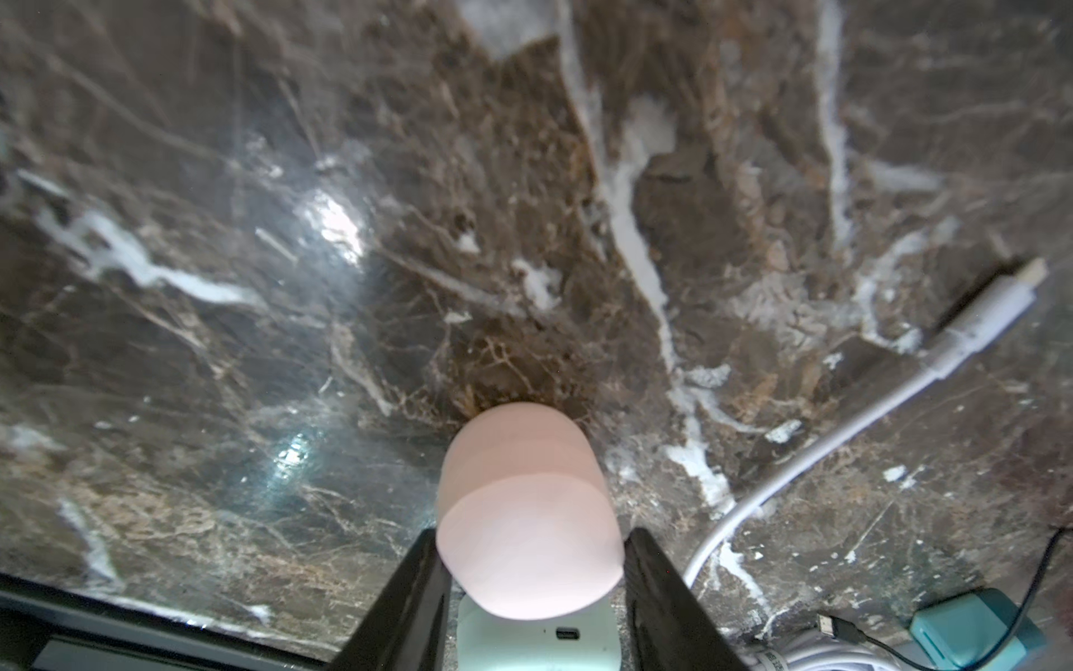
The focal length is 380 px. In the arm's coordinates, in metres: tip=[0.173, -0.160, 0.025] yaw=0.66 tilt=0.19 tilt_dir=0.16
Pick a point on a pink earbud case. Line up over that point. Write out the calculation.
Pink earbud case: at (525, 512)
Where the gripper would land: (532, 547)
Offset right in the picture ≈ -0.002 m
Offset up in the picture ≈ 0.023 m
Picture right, in the arm's axes = (cos(yaw), sin(yaw)) = (cos(0.66), sin(0.66)) = (0.790, 0.613)
Picture up, in the arm's axes = (-sin(yaw), cos(yaw)) = (-0.613, 0.790)
Move = offset right * picture right + offset up * picture up = -0.002 * (0.790, 0.613) + 0.023 * (-0.613, 0.790) = (-0.016, 0.017) m
Goal = tip + move = (0.173, -0.160) + (-0.016, 0.017) = (0.157, -0.143) m
Length of the move = sqrt((-0.016)^2 + 0.017^2) = 0.023 m
Already lined up (within 0.02 m)? 0.023 >= 0.02, so no
